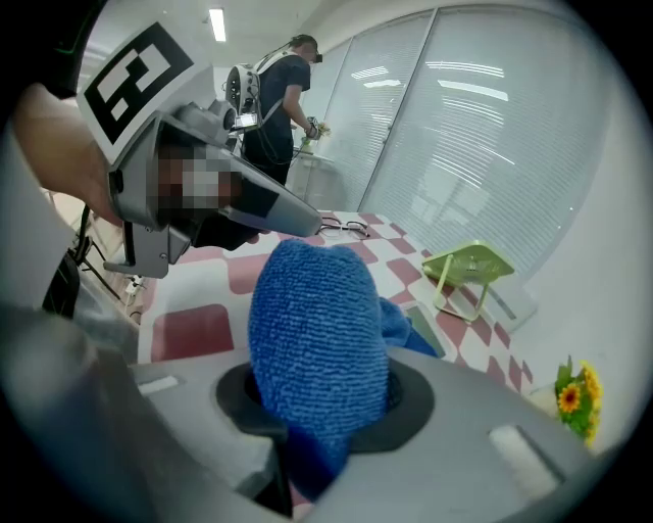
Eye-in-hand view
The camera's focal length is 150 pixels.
Operator: What's the z-distance of the spot at <353, 176> from the camera?
Robot: about 1179 millimeters
Operator: Please tell me the depth of the spot at <403, 125> as seen from the camera.
Robot: about 716 millimeters
Operator: Between the spot at <340, 192> and the spot at <275, 188>, which is further from where the shot was taken?
Robot: the spot at <340, 192>
Operator: What distance separates the spot at <340, 192> from the spot at <275, 188>?
Robot: about 1404 millimeters
